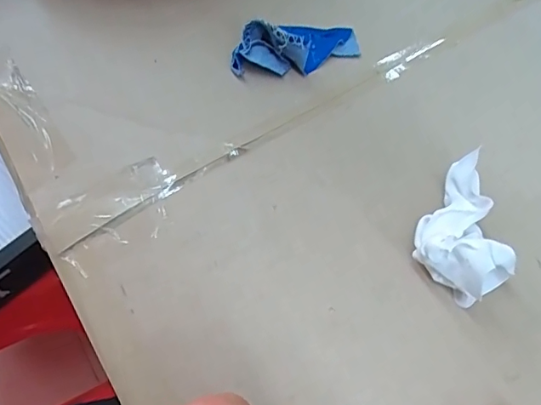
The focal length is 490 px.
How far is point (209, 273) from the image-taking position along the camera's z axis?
0.275m

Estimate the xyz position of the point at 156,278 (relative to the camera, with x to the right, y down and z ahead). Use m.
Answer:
(-0.064, 0.043, 0.277)

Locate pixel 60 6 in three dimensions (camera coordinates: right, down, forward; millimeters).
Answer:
(-166, -155, 391)

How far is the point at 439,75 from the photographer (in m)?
0.343

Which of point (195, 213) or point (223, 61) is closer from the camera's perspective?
point (195, 213)

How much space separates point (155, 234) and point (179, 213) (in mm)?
19

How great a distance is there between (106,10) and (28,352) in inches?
16.78

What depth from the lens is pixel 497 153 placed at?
306mm

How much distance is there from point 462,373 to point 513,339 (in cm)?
3.5

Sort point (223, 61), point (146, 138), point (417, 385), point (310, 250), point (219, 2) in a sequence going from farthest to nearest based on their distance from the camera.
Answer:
point (219, 2) > point (223, 61) > point (146, 138) > point (310, 250) > point (417, 385)

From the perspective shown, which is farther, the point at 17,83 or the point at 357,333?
the point at 17,83

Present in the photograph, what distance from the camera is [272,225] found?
0.291 metres

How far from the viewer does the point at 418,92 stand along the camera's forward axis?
0.335 m

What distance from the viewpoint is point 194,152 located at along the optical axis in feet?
1.023

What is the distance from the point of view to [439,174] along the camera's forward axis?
296 millimetres

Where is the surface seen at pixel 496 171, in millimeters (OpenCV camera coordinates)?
(137, -19, 299)

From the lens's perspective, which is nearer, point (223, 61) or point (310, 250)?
point (310, 250)

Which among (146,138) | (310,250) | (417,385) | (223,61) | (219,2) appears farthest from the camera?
(219,2)

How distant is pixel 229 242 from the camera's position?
28.5cm

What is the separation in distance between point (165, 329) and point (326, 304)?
3.43 inches

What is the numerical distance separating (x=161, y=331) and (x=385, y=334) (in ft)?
0.389

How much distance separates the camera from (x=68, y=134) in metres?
0.328

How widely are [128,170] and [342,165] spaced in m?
0.134
